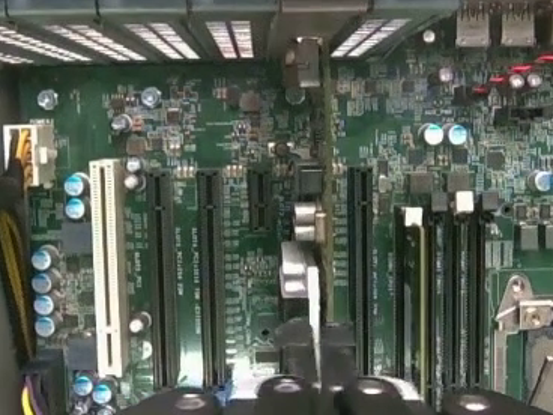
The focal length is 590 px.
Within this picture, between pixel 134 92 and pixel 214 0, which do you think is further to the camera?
pixel 134 92

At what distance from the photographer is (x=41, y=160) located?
0.219m

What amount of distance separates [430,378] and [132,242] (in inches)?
5.34

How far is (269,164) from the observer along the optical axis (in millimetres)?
242

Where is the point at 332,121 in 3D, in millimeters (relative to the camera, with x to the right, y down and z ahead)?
(23, -35, 239)

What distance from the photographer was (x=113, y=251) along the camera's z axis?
0.764ft

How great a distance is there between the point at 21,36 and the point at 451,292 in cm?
18.7

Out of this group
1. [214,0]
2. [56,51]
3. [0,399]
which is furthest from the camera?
[0,399]

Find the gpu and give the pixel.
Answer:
(304,271)

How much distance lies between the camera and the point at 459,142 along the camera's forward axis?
235 millimetres

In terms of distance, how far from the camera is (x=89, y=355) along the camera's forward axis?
0.807 feet

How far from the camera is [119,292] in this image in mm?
237

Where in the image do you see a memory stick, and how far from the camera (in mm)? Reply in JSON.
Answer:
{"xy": [413, 274], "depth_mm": 233}

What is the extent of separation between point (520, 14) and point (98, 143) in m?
0.174

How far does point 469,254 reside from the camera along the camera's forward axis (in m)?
0.246

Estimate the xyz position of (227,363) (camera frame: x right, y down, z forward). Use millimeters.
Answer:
(-20, 64, 252)

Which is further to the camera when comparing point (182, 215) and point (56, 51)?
point (182, 215)

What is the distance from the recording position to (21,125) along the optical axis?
21.8cm

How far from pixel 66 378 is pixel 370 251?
13.4 centimetres
